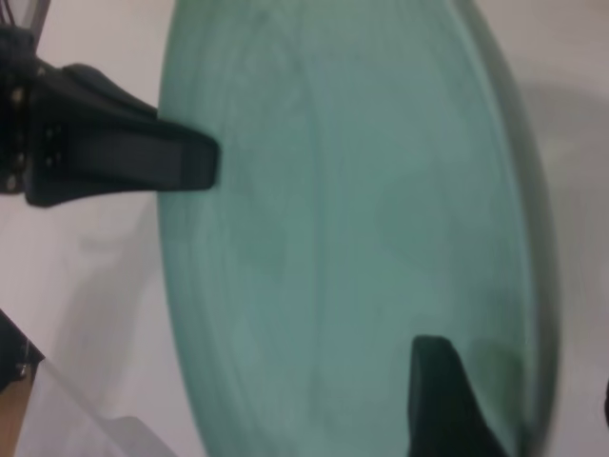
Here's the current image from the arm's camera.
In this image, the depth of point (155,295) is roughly 18.6 in.
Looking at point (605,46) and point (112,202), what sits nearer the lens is point (605,46).
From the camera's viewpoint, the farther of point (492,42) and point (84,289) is point (84,289).
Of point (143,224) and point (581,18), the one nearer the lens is point (581,18).
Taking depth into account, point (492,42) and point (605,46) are 2.2 in apart.
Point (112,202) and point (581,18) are 16.4 in apart.
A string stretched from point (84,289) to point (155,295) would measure 4.8 in.
